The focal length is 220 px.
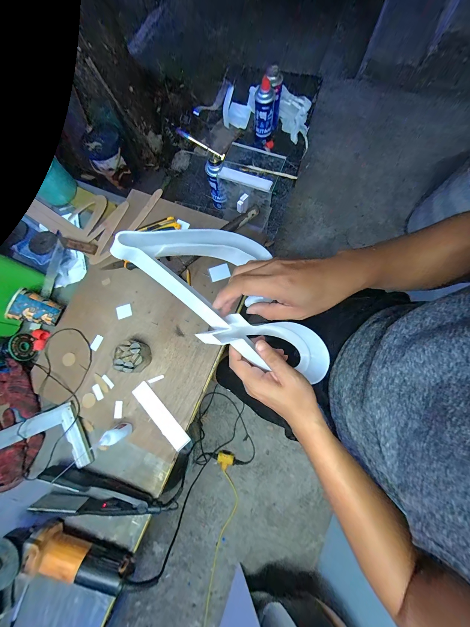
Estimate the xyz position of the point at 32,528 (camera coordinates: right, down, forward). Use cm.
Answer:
(-42.3, 44.9, 46.6)

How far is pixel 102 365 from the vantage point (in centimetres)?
55.1

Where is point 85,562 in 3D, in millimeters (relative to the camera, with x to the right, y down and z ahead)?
(-303, 505, 451)

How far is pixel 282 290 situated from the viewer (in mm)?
238

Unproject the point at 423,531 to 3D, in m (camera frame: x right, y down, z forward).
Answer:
(0.182, 0.210, 0.215)

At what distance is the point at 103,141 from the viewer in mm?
1185

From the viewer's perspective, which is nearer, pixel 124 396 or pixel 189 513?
pixel 124 396

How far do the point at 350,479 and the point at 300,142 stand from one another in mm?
1031

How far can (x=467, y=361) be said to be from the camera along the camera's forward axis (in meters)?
0.22

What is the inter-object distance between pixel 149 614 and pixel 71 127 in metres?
2.44

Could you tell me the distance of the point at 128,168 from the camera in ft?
4.24

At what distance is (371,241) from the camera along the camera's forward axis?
1399 millimetres

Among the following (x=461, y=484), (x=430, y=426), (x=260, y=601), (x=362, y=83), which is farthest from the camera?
(x=362, y=83)

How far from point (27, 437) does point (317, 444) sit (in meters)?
0.67

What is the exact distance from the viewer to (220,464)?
45.15 inches

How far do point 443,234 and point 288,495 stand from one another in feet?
4.36

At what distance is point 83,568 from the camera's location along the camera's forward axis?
1.455ft

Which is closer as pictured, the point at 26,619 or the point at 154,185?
the point at 26,619

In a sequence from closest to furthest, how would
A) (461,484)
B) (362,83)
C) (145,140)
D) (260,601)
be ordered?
1. (461,484)
2. (260,601)
3. (145,140)
4. (362,83)

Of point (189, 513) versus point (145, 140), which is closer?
point (189, 513)

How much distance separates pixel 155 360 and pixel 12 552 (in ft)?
1.43

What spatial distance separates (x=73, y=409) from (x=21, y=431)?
0.439 feet

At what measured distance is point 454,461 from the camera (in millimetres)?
195
